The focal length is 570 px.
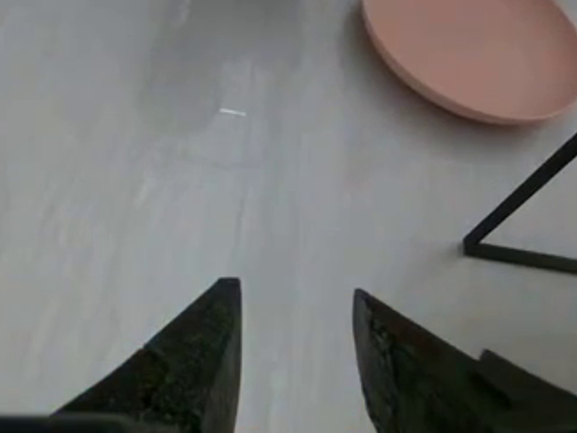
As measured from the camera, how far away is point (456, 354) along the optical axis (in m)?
0.077

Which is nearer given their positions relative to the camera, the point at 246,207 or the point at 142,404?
the point at 142,404

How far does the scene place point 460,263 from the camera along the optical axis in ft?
1.242

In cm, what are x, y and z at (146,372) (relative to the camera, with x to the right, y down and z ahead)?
(-1.7, 1.9, 6.9)

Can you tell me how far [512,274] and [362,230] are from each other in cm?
10.5

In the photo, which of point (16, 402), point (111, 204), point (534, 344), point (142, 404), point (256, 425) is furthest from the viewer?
point (534, 344)

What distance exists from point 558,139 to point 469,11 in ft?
0.444

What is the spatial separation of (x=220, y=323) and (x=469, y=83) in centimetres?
42.1

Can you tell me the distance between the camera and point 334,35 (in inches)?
17.69

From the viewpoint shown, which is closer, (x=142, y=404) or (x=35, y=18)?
(x=142, y=404)

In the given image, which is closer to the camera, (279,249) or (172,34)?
(279,249)

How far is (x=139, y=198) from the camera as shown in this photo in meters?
0.332

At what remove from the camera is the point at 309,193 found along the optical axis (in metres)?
0.371

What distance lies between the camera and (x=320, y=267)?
34.7 centimetres

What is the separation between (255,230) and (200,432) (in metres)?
0.283

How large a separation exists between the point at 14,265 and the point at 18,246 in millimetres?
11

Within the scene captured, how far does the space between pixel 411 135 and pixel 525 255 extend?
0.364 feet

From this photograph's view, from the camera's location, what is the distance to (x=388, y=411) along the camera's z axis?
0.089 meters

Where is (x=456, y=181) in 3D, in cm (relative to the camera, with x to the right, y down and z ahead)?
(11.7, -2.5, 41.2)

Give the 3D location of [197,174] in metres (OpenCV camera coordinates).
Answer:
(-0.057, -0.026, 0.352)

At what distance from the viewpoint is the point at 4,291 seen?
0.932 feet

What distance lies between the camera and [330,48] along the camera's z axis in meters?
0.441

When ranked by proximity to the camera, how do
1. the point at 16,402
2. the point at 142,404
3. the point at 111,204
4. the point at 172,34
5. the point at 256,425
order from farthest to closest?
the point at 172,34
the point at 111,204
the point at 256,425
the point at 16,402
the point at 142,404
